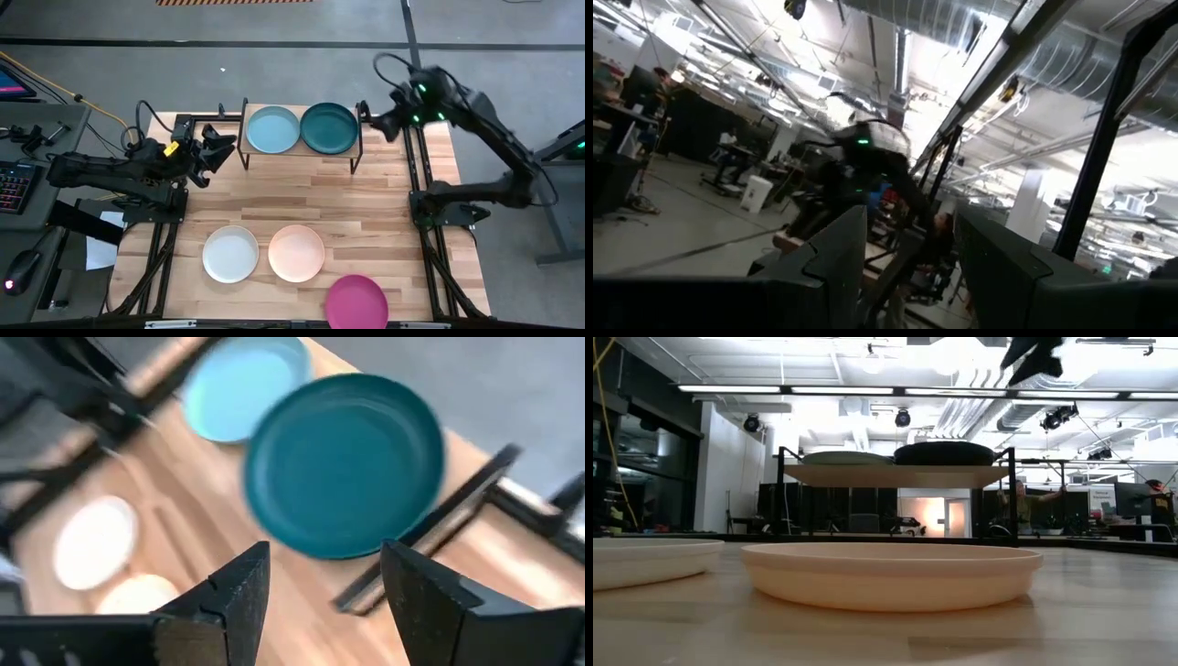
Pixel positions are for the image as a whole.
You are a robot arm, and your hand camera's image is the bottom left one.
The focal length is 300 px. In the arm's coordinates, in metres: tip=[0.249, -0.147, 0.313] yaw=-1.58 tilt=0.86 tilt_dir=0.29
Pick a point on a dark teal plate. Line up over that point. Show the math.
Dark teal plate: at (343, 460)
Where the gripper would land: (386, 619)
Gap right in the image ≈ -0.015 m
Gap up in the image ≈ 0.147 m
Image right, in the arm's axes = (cos(yaw), sin(yaw)) = (cos(-1.58), sin(-1.58)) = (-0.009, -1.000)
Image up, in the arm's axes = (-sin(yaw), cos(yaw)) = (1.000, -0.009)
Move = gap right × image right + gap up × image up = -0.015 × (-0.009, -1.000) + 0.147 × (1.000, -0.009) = (0.147, 0.014) m
Target = tip + move = (0.249, -0.147) + (0.147, 0.014) = (0.396, -0.133) m
Length of the move = √(0.147² + 0.014²) = 0.148 m
Already lined up (within 0.02 m)? 0.148 ≥ 0.02, so no
